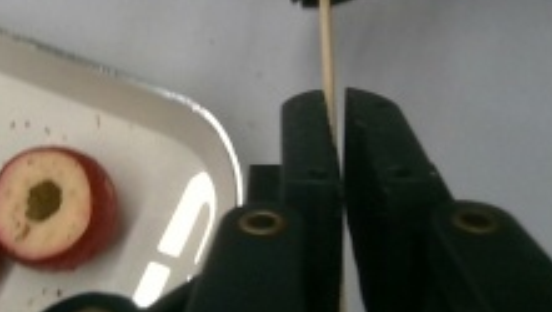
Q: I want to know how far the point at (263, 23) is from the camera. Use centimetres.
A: 16.7 cm
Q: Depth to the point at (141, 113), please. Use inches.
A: 6.0 in
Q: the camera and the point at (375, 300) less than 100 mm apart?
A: Yes
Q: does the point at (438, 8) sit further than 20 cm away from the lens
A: No
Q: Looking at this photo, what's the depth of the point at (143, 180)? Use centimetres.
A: 15.2 cm
